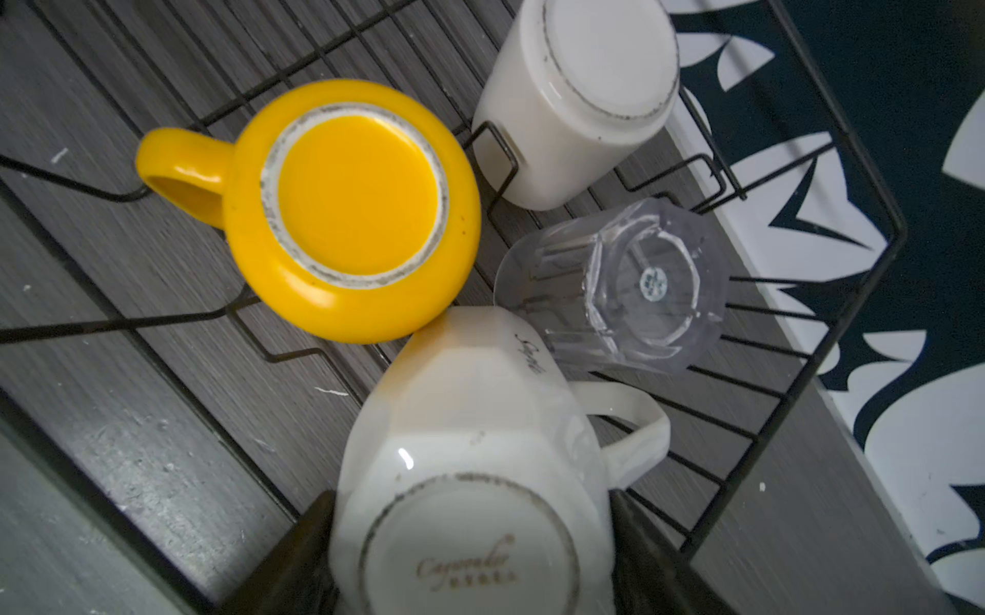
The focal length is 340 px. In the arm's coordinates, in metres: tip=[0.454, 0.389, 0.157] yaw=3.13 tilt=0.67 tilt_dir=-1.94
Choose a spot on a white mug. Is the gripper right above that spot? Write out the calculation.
White mug: at (473, 524)
Going straight down, the gripper lands at: (476, 506)
Offset right in the picture ≈ -0.009 m
Offset up in the picture ≈ 0.008 m (as if seen from straight overhead; perspective puts the point's pixel below the landing spot)
Picture right, in the arm's axes = (cos(yaw), sin(yaw)) = (cos(3.13), sin(3.13)) = (-1.000, 0.012)
Picture up, in the arm's axes = (-sin(yaw), cos(yaw)) = (-0.012, -1.000)
Move = offset right · picture right + offset up · picture up = -0.009 · (-1.000, 0.012) + 0.008 · (-0.012, -1.000) = (0.009, -0.008) m
Target = tip + move = (0.454, 0.389) + (0.009, -0.008) = (0.463, 0.381) m
Distance to move = √(0.009² + (-0.008)²) = 0.012 m
Lined up (within 0.02 m)? 0.012 < 0.02, so yes
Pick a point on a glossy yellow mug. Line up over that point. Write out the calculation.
Glossy yellow mug: at (340, 195)
Going straight down, the gripper lands at: (476, 506)
Offset right in the picture ≈ -0.040 m
Offset up in the picture ≈ 0.079 m
Picture right, in the arm's axes = (cos(yaw), sin(yaw)) = (cos(3.13), sin(3.13)) = (-1.000, 0.012)
Picture up, in the arm's axes = (-sin(yaw), cos(yaw)) = (-0.012, -1.000)
Move = offset right · picture right + offset up · picture up = -0.040 · (-1.000, 0.012) + 0.079 · (-0.012, -1.000) = (0.039, -0.079) m
Target = tip + move = (0.454, 0.389) + (0.039, -0.079) = (0.493, 0.310) m
Distance to move = √(0.039² + (-0.079)²) = 0.088 m
Lined up before moving (within 0.02 m)? 0.088 ≥ 0.02, so no
